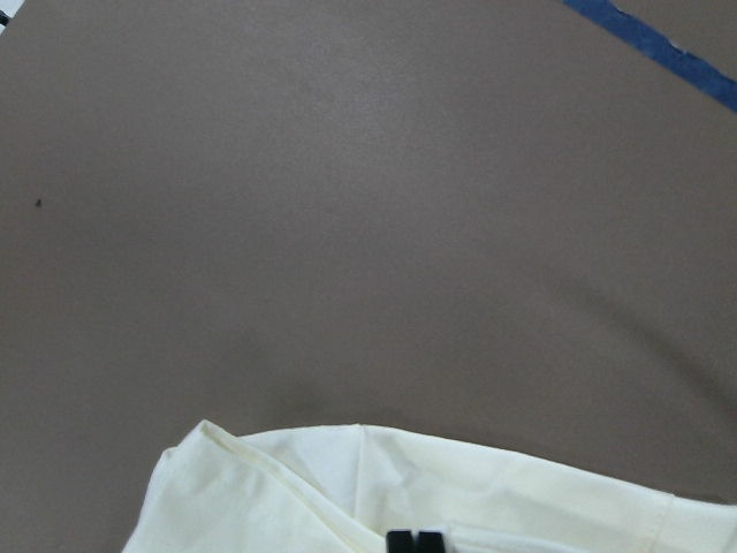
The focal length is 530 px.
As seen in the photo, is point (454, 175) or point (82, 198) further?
point (82, 198)

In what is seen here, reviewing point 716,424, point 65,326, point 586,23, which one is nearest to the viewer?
point 716,424

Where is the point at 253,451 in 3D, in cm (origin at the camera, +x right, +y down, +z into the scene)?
(-4.7, 7.2, 21.8)

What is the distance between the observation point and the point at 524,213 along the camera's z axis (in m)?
0.21

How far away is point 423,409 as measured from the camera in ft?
0.69

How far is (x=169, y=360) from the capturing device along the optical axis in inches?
9.29

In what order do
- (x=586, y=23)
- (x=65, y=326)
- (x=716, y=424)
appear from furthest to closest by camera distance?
(x=65, y=326), (x=586, y=23), (x=716, y=424)

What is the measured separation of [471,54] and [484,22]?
0.57 inches

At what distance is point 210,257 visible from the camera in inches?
9.32

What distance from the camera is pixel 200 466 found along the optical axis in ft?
0.72

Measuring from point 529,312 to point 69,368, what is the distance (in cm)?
20.7

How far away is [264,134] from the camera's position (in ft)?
0.78

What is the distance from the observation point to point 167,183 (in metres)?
0.24

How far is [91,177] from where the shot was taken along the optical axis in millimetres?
253

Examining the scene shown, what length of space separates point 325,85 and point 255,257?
0.08 m

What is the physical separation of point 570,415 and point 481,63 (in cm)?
14.4

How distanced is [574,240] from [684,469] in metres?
0.09

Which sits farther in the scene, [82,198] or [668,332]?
[82,198]

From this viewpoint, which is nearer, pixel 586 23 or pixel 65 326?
pixel 586 23

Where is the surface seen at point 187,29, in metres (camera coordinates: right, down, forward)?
(-0.086, -0.115, 0.250)

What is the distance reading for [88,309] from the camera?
9.73 inches

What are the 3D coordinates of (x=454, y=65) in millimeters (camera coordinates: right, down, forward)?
(35, -87, 222)

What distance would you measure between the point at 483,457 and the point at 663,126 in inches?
5.66
